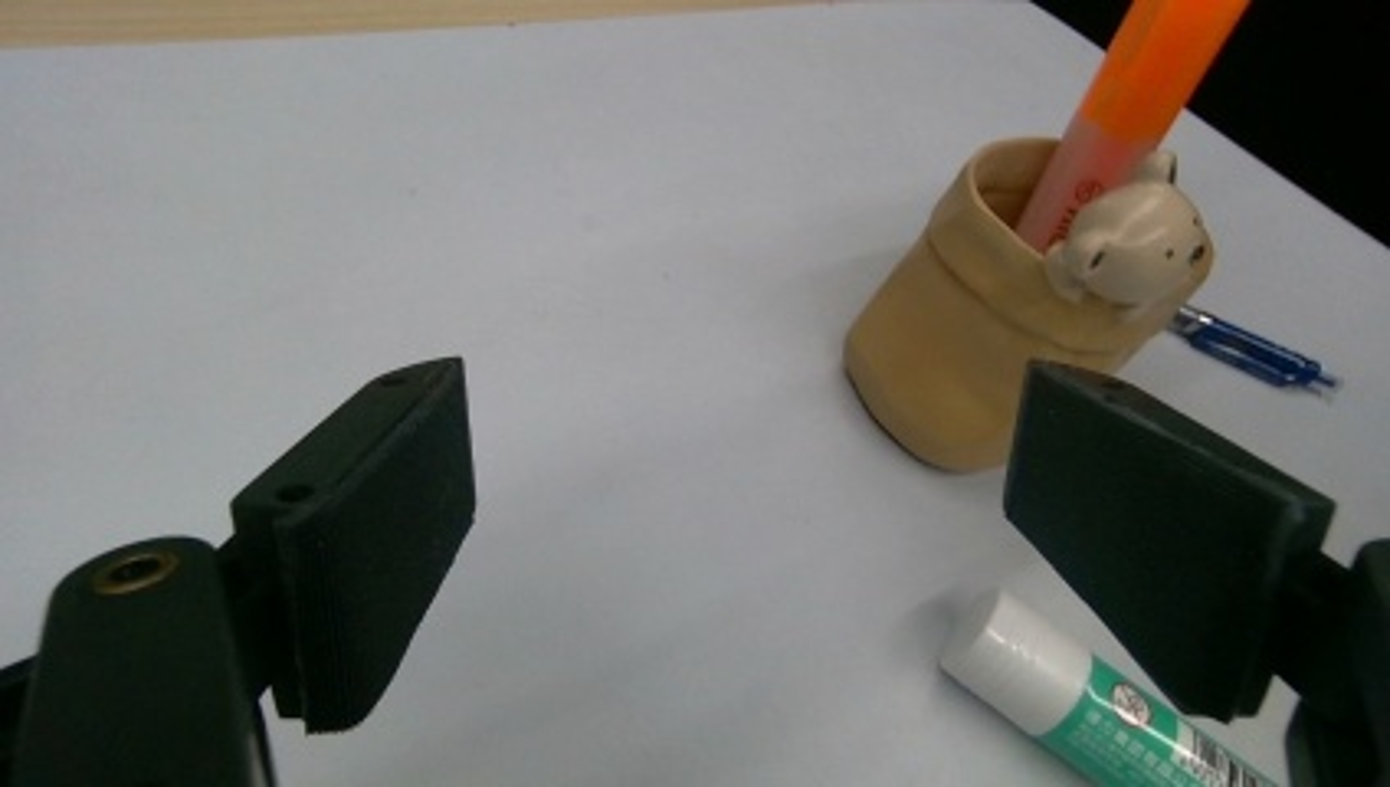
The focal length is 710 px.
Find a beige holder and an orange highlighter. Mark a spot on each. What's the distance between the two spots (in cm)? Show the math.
Beige holder: pixel (968, 313), depth: about 19.1 cm
Orange highlighter: pixel (1171, 37), depth: about 17.9 cm
Difference in the image plane: about 8.4 cm
Depth difference = 19.1 - 17.9 = 1.2 cm
Total distance = sqrt(difference in the image plane^2 + depth difference^2) = sqrt(8.4^2 + 1.2^2) = 8.5 cm
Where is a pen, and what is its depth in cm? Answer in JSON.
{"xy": [1224, 339], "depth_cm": 29.2}
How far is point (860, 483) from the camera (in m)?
0.22
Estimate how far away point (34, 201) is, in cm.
21.3
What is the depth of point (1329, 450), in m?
0.28
